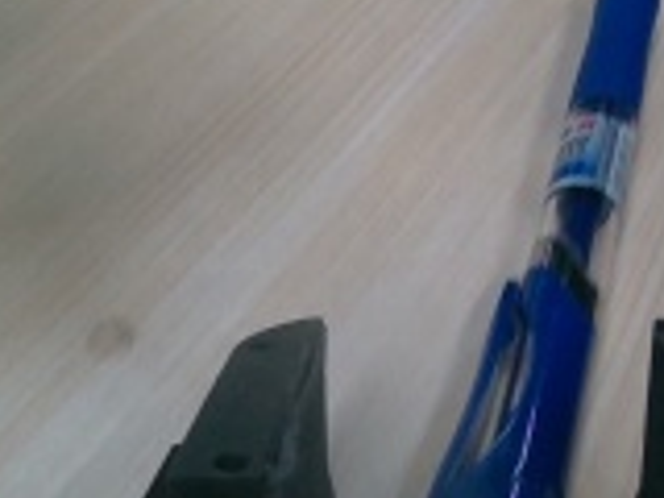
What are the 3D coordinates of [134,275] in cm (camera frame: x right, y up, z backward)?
(-2.8, -0.4, -13.1)

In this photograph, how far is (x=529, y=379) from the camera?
121 millimetres

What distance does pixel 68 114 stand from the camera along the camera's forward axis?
0.149 m

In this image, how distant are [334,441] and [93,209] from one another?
0.168 feet

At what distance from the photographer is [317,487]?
0.087 metres

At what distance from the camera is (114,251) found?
0.134 metres

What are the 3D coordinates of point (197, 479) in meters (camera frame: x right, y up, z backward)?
(-0.010, -0.018, -0.069)

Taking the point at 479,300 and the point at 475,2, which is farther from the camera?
the point at 475,2

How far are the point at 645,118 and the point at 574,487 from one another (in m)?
0.075

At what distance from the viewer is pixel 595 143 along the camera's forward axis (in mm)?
145

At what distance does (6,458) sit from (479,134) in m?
0.089

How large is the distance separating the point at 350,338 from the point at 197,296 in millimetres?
23

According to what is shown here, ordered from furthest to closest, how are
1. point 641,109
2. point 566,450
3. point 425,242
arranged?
point 641,109
point 425,242
point 566,450

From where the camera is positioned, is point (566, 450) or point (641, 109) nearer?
point (566, 450)

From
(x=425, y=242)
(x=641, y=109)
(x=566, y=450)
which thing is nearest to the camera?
(x=566, y=450)

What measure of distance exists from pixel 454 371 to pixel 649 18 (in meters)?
0.084

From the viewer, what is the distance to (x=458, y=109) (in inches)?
6.18

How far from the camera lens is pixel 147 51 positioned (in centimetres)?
15.9

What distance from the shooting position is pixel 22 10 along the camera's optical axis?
163mm

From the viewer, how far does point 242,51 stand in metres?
0.161

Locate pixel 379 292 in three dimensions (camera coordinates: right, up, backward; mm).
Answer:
(7, -7, -133)

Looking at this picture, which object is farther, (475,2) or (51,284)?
(475,2)

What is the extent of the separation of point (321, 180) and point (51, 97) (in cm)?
4.5
